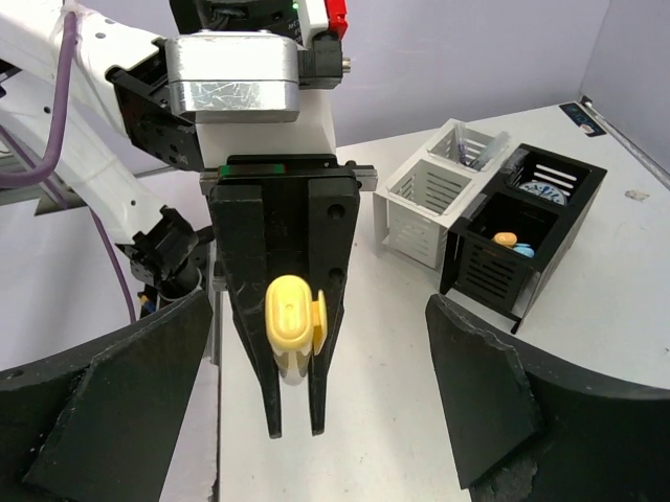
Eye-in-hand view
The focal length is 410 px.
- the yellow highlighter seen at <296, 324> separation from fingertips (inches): 1.3
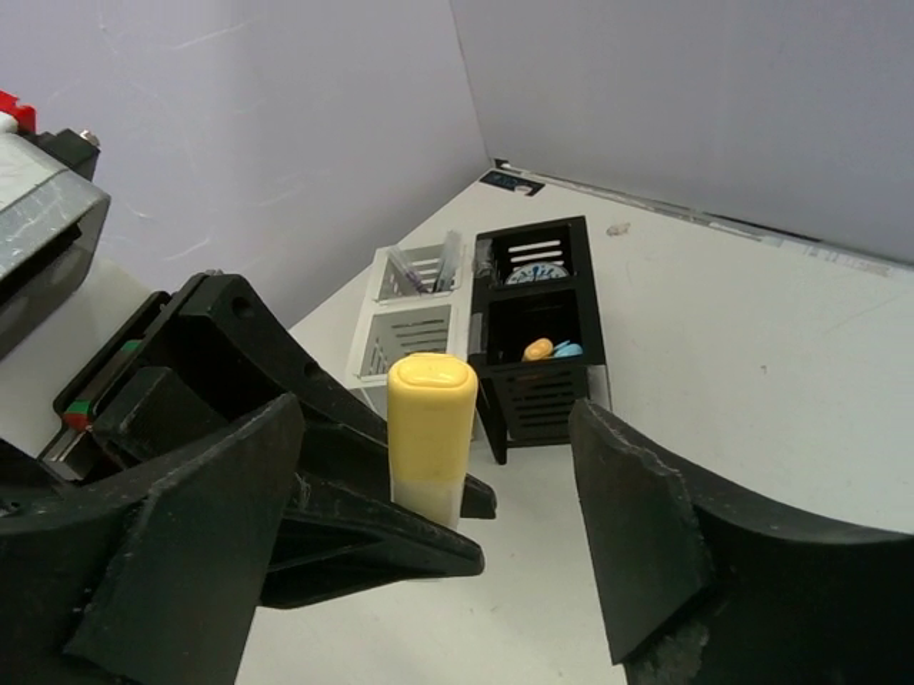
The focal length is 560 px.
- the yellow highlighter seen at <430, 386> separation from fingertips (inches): 0.5
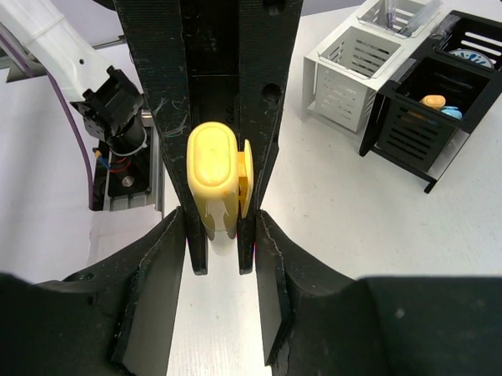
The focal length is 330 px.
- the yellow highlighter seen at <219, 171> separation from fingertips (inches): 2.6
